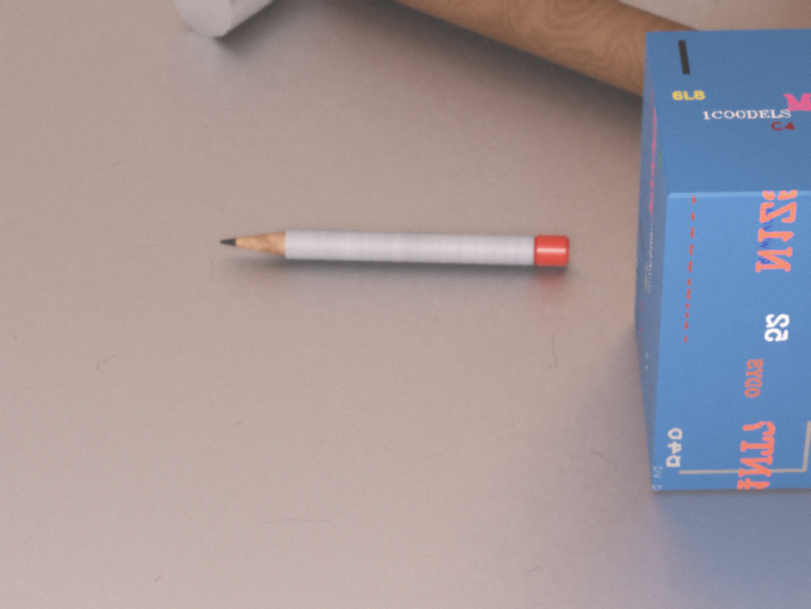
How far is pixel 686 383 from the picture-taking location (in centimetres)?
57.7

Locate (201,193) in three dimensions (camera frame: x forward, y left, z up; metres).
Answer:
(0.704, 0.061, 0.033)

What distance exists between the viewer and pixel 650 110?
586mm

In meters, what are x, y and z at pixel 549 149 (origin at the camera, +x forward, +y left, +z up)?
(0.716, -0.044, 0.047)

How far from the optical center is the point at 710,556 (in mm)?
583

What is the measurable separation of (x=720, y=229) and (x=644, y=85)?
0.220 ft

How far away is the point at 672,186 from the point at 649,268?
0.186 ft

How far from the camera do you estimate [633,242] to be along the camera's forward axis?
68.0 centimetres

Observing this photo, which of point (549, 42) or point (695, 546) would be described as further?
point (549, 42)

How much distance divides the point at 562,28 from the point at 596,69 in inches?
0.66

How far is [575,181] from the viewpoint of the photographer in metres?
0.70

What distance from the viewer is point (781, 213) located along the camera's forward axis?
544 mm

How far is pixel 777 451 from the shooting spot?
591 mm

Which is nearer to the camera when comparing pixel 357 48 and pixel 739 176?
pixel 739 176

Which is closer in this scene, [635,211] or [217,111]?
[635,211]

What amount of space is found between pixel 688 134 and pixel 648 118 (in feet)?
0.11

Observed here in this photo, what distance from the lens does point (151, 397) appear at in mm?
634

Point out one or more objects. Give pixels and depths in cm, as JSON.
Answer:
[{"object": "pen", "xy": [410, 246], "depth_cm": 67.0}]
